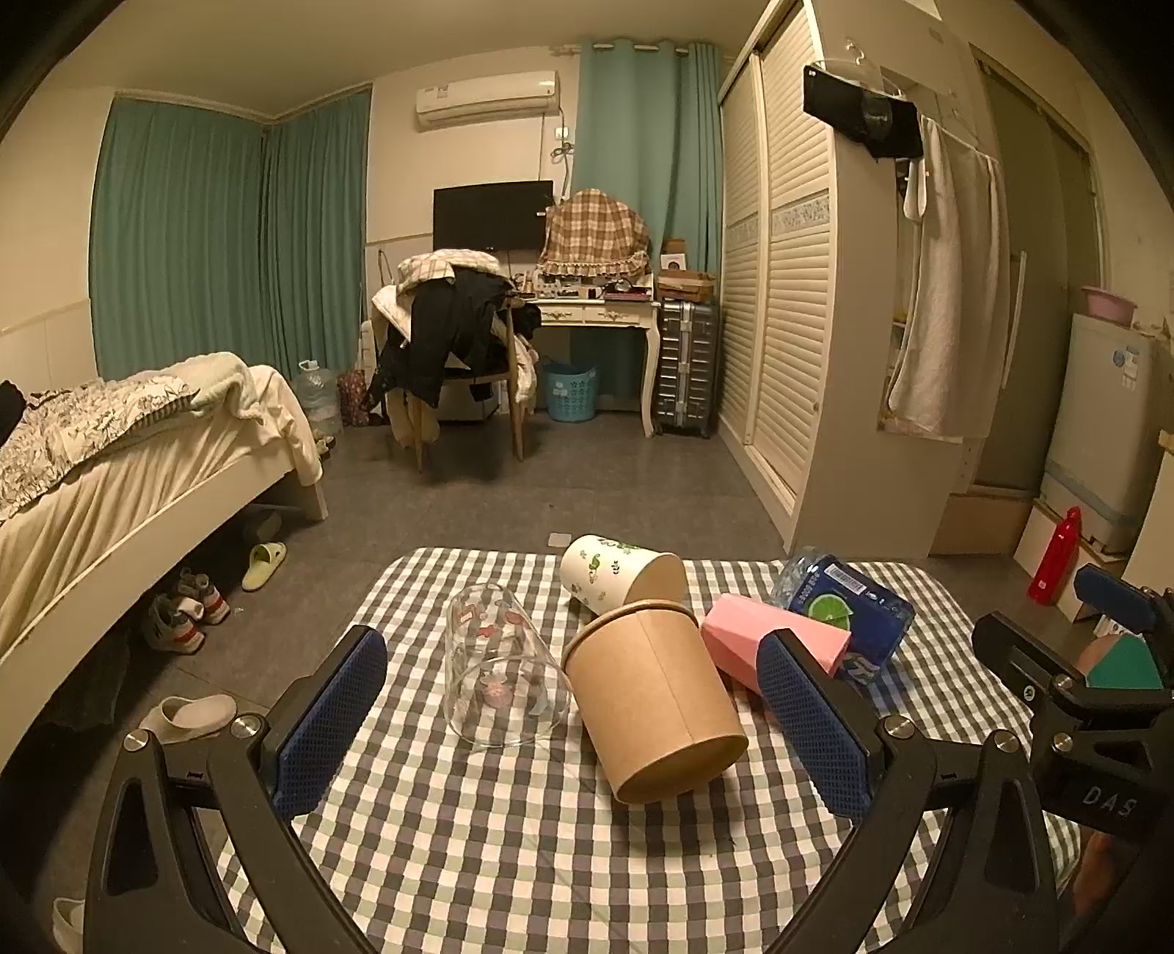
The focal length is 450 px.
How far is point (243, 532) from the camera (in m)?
1.26
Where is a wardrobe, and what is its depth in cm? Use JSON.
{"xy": [793, 294], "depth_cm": 133.1}
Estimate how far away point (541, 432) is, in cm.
230.3
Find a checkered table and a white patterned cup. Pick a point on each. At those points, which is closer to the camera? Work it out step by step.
Checkered table: at (514, 867), depth: about 16.6 cm
White patterned cup: at (621, 573), depth: about 30.2 cm
Comparison: 16.6 < 30.2
Answer: checkered table
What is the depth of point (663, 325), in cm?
204.6
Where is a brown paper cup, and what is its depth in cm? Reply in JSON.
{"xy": [650, 705], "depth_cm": 19.0}
